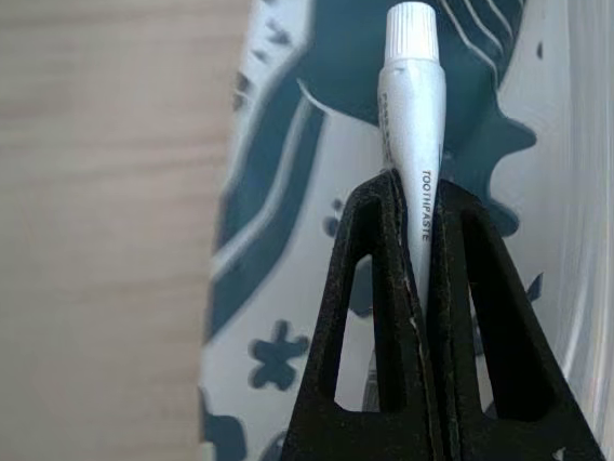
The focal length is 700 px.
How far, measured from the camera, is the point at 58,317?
0.215 metres

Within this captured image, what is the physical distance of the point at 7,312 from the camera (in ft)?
0.715

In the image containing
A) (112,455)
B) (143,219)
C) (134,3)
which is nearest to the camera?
(112,455)

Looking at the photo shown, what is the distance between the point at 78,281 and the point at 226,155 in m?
0.060

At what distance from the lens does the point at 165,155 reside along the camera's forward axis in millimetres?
231

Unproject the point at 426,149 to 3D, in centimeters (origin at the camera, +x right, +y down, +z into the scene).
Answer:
(2.1, -1.4, 12.4)

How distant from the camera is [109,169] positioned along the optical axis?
0.232 meters

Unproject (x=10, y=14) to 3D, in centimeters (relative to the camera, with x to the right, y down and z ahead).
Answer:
(-10.6, -7.7, 25.8)

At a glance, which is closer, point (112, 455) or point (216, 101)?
point (112, 455)

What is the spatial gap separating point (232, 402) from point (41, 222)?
8.6 centimetres

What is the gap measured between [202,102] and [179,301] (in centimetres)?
6.8

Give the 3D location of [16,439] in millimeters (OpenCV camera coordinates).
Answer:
(-81, 58, 203)

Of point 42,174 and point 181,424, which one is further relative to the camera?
point 42,174

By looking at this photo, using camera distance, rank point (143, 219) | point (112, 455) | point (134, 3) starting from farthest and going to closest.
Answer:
1. point (134, 3)
2. point (143, 219)
3. point (112, 455)

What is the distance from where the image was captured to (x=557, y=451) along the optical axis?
0.263 ft

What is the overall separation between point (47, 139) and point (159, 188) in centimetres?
4.4

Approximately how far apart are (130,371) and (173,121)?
82mm

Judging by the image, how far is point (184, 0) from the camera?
0.827 ft

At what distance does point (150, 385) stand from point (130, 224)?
0.051 meters

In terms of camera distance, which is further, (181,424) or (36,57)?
(36,57)

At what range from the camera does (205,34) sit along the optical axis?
246 mm

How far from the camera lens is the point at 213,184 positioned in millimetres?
225

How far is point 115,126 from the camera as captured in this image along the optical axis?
23.7 cm
